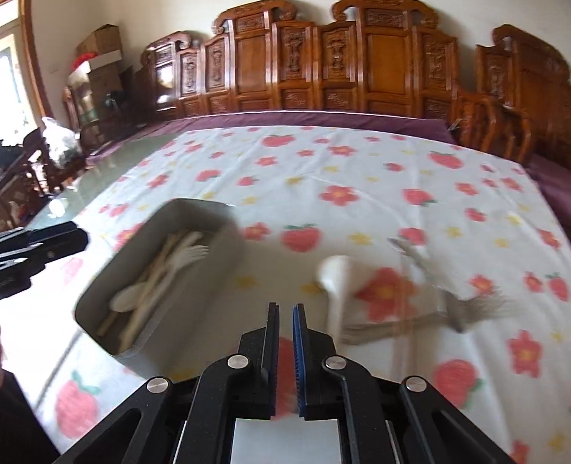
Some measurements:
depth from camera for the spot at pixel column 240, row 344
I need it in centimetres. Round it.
It's about 9 cm away.
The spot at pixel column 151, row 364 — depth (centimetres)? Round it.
Roughly 18 cm from the viewpoint.
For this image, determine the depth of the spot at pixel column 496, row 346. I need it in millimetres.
Close to 171 mm.
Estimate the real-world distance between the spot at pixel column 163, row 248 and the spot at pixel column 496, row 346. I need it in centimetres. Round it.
About 42 cm apart.
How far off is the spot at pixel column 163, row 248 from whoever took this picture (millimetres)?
Looks like 326 mm.
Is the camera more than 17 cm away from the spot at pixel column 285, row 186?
yes
